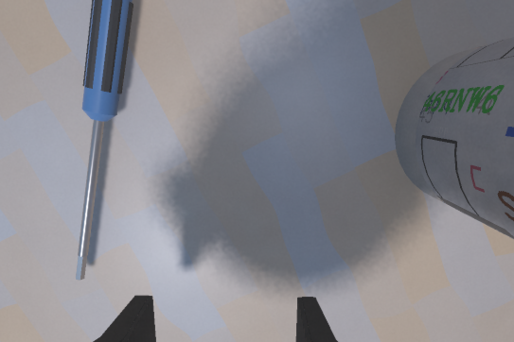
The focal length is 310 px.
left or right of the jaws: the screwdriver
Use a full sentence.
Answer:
With the gripper as reference, the screwdriver sits to the left.
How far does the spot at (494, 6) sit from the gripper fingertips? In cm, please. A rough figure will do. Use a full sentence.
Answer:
The straight-line distance between the gripper tips and the spot at (494, 6) is 13 cm.
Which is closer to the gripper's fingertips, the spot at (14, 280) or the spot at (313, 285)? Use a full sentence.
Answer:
Of the spot at (14, 280) and the spot at (313, 285), the one closer to the gripper's fingertips is the spot at (313, 285).
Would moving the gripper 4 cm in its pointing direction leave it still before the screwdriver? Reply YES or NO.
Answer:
NO
